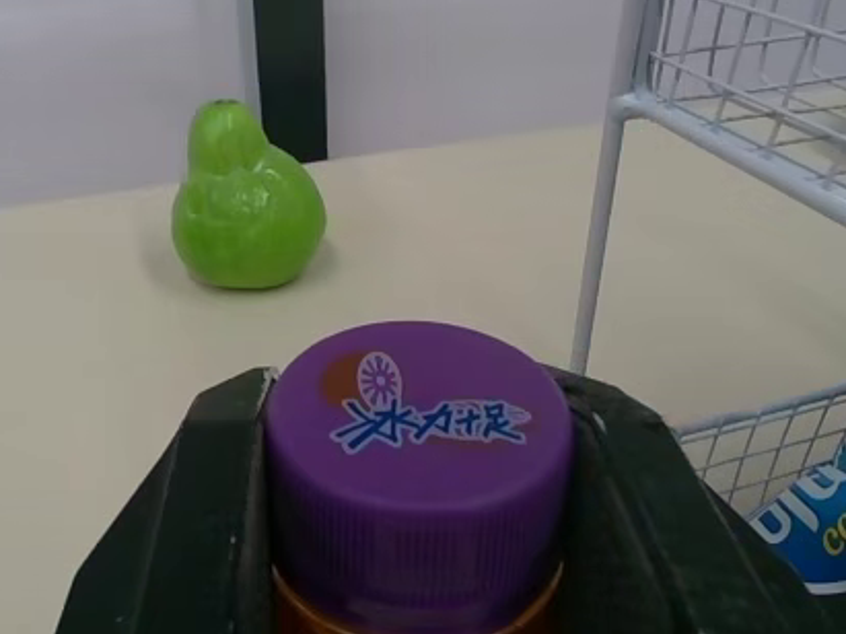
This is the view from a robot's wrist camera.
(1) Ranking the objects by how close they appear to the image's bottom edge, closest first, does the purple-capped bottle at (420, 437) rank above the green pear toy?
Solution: Yes.
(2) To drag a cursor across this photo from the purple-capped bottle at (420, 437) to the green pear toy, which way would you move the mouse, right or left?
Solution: Left.
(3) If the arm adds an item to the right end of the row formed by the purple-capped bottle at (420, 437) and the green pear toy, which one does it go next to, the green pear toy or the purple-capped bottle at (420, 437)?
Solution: The purple-capped bottle.
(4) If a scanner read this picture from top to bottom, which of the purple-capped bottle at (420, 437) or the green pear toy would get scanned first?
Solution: The green pear toy.
